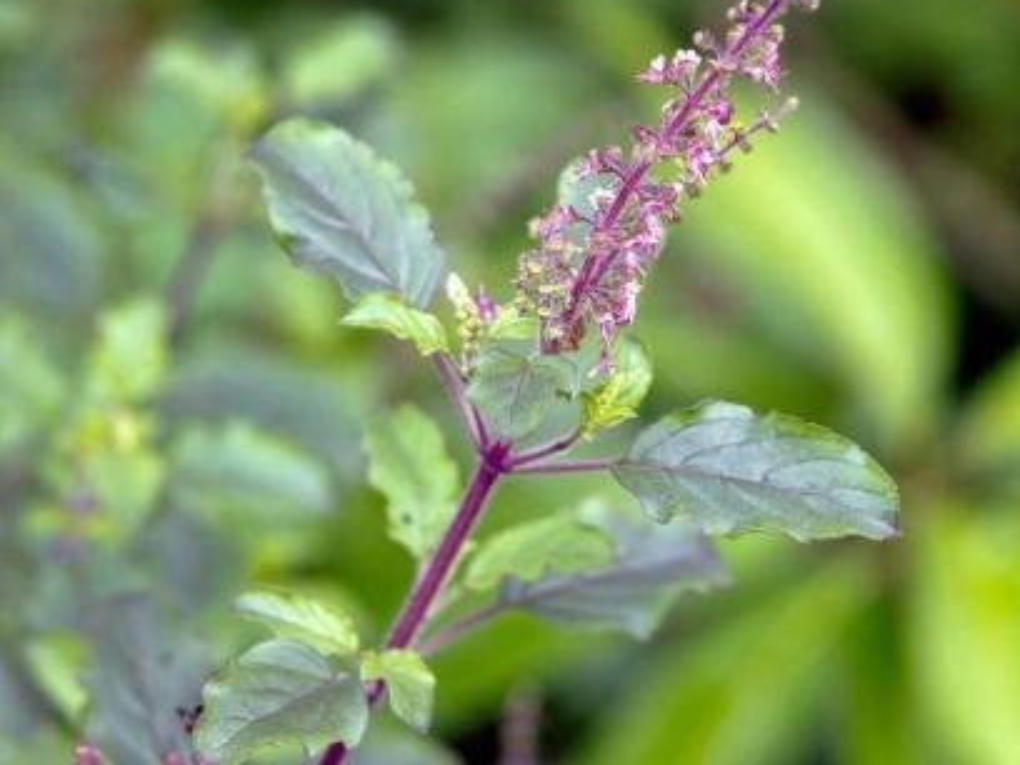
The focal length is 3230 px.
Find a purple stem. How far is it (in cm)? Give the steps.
Pixel: (441, 561)
Edges: (341, 761), (501, 441)
Size in pixels = sqrt((501 - 341)**2 + (761 - 441)**2) = 358 px
Real size ~ 4.4 cm
Distance = focal length * real size / size in pixels = 3230 * 4.4 / 358 = 39.7 cm
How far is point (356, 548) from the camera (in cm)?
77.3
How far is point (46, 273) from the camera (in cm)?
55.8
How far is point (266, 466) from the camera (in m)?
0.503
